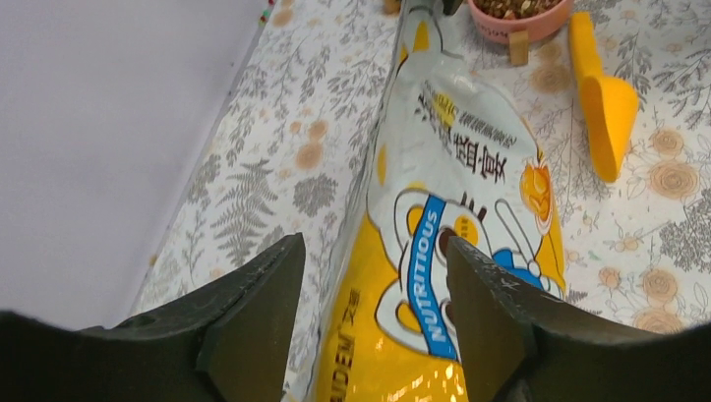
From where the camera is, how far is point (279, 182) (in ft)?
1.877

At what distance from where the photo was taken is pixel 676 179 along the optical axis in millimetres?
386

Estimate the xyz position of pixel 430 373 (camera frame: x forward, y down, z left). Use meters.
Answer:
(0.204, 0.084, -0.036)

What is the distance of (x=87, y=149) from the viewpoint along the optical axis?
20.55 inches

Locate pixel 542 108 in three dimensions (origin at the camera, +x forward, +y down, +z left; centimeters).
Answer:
(46.8, -10.6, -21.4)

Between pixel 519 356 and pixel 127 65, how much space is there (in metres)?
0.612

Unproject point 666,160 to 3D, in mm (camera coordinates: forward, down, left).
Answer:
(395, -40, -307)

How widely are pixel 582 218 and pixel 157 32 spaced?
0.580 metres

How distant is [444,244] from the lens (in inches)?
10.02

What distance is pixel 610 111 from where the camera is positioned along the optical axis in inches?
14.75

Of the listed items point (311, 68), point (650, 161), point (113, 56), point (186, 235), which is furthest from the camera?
point (311, 68)

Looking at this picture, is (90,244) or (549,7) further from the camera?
(90,244)

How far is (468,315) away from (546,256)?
217mm

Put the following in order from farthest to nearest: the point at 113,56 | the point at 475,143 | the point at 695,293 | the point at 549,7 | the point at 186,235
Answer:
the point at 186,235
the point at 113,56
the point at 549,7
the point at 695,293
the point at 475,143

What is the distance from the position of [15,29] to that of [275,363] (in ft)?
1.679

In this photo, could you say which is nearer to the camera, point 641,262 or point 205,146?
point 641,262

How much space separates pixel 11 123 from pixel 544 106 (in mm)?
571

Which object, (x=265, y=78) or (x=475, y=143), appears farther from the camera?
(x=265, y=78)

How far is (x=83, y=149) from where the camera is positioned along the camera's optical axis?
51.7 cm

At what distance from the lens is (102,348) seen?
46 mm

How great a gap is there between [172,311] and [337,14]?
661 mm

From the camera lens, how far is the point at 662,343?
0.039 m

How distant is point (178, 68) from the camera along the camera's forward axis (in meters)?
0.621
